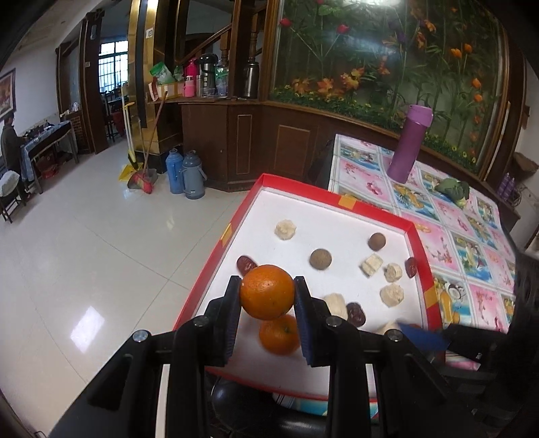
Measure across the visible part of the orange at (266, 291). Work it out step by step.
Real size ≈ 3.0 cm
Edge pixels: (266, 264), (266, 319)
Size in the image = 319 − 264 = 55 px
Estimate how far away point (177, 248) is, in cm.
120.5
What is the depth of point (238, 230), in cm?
24.5
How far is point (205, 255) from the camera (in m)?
1.19
